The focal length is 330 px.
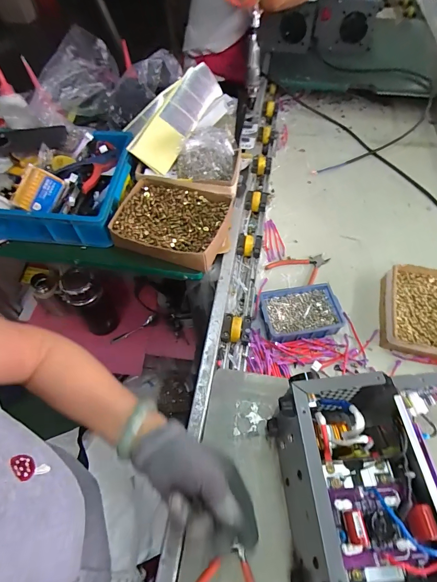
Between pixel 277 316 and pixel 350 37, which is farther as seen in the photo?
pixel 350 37

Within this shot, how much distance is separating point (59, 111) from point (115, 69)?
17.4 cm

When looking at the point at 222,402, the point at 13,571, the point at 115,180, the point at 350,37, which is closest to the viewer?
the point at 13,571

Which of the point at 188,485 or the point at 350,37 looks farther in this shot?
the point at 350,37

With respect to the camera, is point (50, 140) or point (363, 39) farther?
point (363, 39)

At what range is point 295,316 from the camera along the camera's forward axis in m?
0.639

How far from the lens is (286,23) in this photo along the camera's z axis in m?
1.040

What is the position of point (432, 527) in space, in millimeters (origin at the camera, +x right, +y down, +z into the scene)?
(196, 217, 303)

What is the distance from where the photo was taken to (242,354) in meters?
0.595

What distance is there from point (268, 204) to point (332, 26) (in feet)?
2.353

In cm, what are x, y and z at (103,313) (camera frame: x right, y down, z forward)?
(-34.0, 6.6, 97.9)

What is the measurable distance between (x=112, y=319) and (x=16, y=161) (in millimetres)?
473

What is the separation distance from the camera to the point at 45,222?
62.6cm

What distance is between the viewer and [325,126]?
3.439 feet

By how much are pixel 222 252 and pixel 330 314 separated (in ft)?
0.795

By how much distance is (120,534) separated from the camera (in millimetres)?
443

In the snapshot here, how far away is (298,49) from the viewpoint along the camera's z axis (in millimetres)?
1110

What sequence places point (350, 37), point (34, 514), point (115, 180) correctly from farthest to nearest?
point (350, 37) > point (115, 180) > point (34, 514)

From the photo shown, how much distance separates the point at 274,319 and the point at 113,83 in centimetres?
71.9

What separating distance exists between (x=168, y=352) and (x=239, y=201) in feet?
1.626

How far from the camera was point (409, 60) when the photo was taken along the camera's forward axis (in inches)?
54.51

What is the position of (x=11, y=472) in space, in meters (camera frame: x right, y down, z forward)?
(-0.146, 0.128, 0.232)

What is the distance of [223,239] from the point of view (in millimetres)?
661
